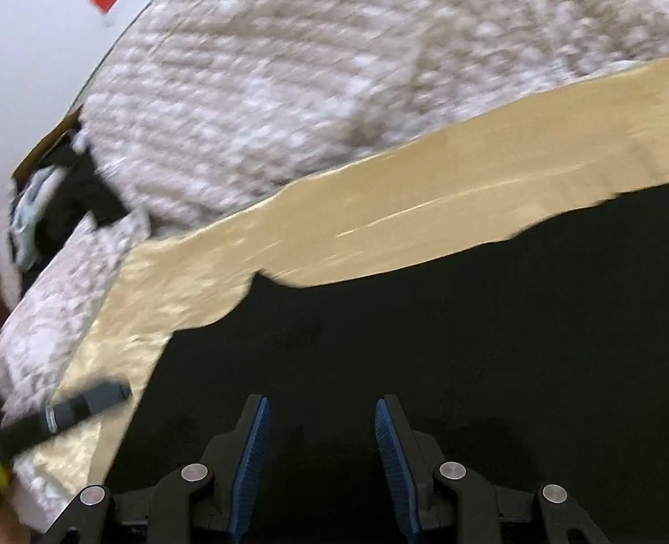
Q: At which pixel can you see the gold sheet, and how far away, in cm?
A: (379,214), 30.7 centimetres
